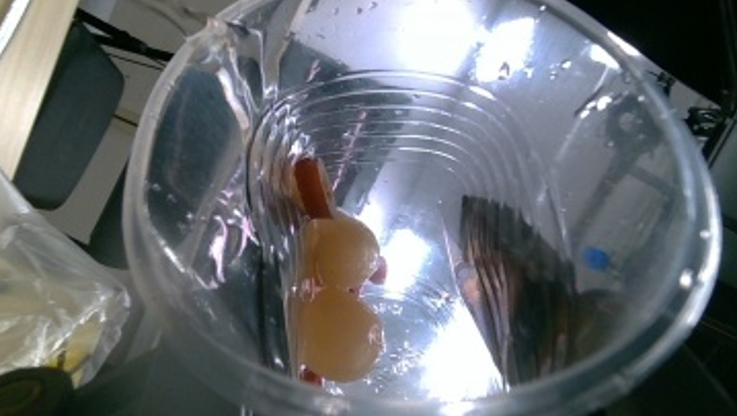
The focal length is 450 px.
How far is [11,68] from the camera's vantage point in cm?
31.5

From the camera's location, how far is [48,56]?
1.158ft

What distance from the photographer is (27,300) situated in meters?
0.187

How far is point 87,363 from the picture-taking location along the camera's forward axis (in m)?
0.262
